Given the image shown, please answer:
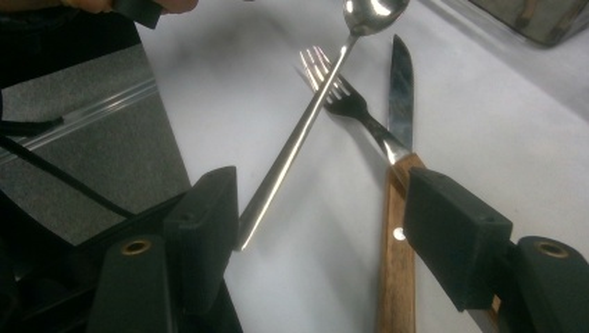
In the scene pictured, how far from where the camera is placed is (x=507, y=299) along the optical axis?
63 millimetres

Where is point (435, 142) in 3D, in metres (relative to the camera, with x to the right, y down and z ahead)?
(0.081, -0.014, 0.173)

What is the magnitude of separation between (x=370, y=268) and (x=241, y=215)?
7.2cm

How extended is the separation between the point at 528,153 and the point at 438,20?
0.390 feet

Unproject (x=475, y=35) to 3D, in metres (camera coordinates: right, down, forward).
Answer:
(0.127, -0.092, 0.210)

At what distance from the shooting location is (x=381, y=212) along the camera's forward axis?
0.156 m

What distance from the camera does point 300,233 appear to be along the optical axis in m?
0.156

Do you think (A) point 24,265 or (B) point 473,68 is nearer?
(B) point 473,68

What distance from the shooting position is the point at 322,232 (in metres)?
0.155

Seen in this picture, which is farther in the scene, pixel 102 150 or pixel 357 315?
pixel 102 150

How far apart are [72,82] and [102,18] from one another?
0.369m

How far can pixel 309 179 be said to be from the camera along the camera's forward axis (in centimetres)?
17.1

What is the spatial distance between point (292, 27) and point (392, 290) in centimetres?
20.0

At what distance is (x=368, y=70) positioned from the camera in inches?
8.10

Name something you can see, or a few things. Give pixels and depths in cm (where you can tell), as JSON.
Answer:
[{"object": "spoon", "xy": [306, 125], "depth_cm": 18.8}, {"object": "wooden-handled knife", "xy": [397, 208]}, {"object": "fork", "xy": [341, 93], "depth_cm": 19.6}]

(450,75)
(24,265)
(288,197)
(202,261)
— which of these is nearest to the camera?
(202,261)

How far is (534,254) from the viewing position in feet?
0.199

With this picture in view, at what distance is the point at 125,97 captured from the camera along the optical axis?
1.125m
